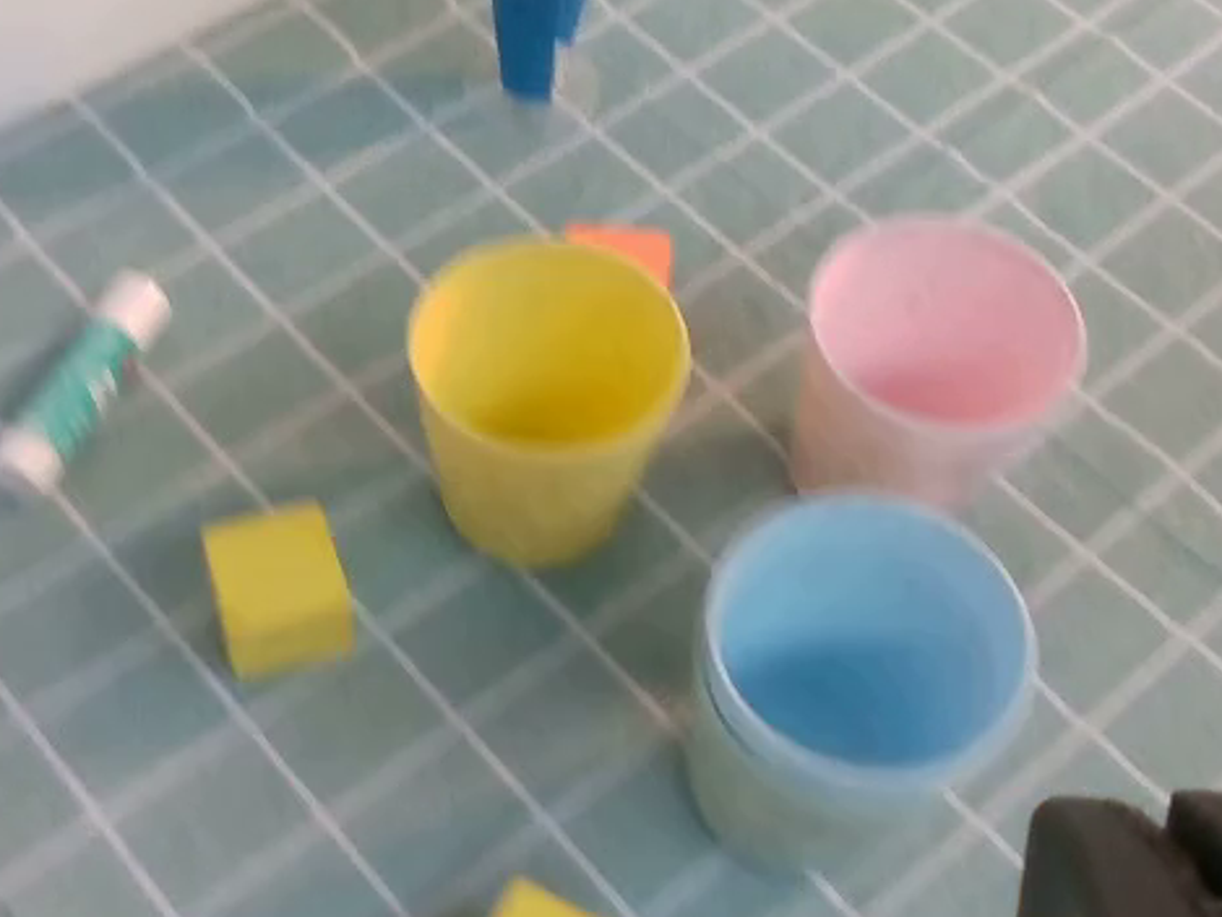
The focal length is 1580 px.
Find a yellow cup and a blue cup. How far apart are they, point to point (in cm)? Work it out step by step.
Yellow cup: at (548, 345), depth ~ 47.7 cm
Blue cup: at (866, 670), depth ~ 43.7 cm
Offset in the image plane ~ 12.9 cm
Depth offset = 47.7 - 43.7 = 4.0 cm
Distance = sqrt(offset in the image plane**2 + depth offset**2) = sqrt(12.9**2 + 4.0**2) = 13.5 cm
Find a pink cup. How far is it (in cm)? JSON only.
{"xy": [947, 350], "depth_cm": 48.7}
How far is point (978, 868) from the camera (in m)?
0.45
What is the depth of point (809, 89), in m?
0.61
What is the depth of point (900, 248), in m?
0.46
